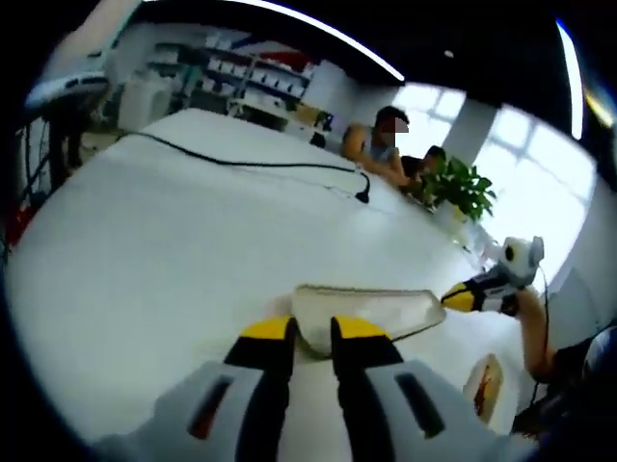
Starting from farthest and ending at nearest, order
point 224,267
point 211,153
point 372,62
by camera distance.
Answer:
point 372,62, point 211,153, point 224,267

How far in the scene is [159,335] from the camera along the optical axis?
0.077 meters

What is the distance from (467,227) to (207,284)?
1.067m

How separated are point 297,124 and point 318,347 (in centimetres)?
283.0

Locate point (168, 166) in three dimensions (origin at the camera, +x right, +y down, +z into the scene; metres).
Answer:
(-0.199, -0.084, 0.214)

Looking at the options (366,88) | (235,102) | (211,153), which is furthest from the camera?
(366,88)

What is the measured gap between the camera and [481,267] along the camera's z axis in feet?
2.283

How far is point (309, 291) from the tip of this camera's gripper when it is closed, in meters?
0.036

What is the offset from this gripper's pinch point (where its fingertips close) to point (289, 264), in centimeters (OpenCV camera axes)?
(-2.0, -1.7, 6.1)

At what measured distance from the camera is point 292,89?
12.725 ft

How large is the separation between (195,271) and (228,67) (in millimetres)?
5024

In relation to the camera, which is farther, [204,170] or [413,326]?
[204,170]

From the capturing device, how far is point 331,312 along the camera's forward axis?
152mm

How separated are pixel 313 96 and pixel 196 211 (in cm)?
505.1

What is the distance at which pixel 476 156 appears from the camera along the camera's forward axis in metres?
1.933

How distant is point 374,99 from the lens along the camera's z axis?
13.108 feet

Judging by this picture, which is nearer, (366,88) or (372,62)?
(372,62)

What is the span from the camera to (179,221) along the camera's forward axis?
0.155m

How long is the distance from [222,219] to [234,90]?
4.811 metres

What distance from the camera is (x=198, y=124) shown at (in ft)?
1.446

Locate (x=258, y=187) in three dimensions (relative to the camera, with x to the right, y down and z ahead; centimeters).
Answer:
(-8.1, -6.1, 28.6)

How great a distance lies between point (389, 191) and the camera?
87.7 centimetres

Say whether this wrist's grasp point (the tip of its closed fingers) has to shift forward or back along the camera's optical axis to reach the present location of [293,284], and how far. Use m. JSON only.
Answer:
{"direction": "forward", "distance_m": 0.042}

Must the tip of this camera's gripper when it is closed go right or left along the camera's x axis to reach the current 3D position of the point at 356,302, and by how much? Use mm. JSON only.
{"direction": "right", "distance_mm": 42}

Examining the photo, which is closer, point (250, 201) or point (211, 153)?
point (250, 201)

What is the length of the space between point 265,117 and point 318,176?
3.006 metres

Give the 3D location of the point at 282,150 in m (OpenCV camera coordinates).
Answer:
(-0.091, -0.227, 0.554)
